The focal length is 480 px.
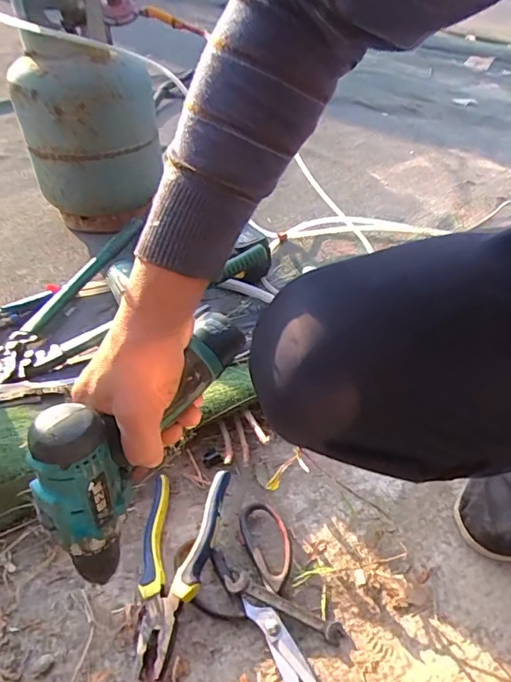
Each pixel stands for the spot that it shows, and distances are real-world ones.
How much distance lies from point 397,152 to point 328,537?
118.2cm

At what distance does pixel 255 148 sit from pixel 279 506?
393 mm

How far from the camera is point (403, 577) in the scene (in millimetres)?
484

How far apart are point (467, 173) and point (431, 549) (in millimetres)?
1075

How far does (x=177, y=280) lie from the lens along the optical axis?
334 millimetres

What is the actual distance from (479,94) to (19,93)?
170.8cm

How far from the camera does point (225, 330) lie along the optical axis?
1.335ft

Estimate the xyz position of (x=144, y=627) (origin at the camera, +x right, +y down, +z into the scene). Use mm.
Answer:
(-100, 260, 446)

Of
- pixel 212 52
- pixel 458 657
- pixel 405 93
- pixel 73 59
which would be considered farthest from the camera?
pixel 405 93

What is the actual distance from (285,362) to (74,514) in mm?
192

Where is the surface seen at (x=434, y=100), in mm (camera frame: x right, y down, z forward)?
(637, -854, 1681)

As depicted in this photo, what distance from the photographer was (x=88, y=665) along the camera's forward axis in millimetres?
438

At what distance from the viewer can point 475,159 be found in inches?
53.46

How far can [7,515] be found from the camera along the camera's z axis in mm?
526

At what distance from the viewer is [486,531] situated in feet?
1.63

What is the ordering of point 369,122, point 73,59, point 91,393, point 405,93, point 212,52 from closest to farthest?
point 212,52, point 91,393, point 73,59, point 369,122, point 405,93

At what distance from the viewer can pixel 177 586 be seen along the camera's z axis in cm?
46.2

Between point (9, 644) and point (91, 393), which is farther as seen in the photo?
point (9, 644)

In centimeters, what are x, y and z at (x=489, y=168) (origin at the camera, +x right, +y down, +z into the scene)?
(64.2, -47.4, 129.5)

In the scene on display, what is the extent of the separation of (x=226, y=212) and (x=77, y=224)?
2.534 feet

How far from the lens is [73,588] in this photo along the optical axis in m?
0.49

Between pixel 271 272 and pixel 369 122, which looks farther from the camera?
pixel 369 122

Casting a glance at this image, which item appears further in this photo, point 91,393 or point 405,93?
point 405,93
